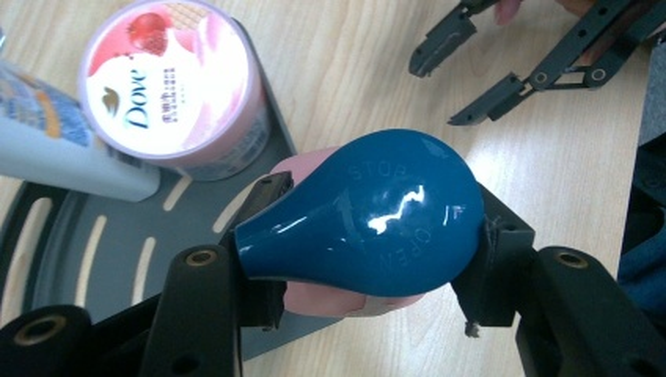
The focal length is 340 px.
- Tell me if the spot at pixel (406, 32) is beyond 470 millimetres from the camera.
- no
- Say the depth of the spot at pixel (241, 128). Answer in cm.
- roughly 19.3 centimetres
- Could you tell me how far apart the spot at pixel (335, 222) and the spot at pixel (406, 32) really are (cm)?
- roughly 24.2 centimetres
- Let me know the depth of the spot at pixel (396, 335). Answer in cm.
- roughly 23.2 centimetres
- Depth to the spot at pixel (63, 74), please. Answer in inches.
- roughly 10.4 inches
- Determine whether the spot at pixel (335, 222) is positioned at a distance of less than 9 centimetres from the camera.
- yes
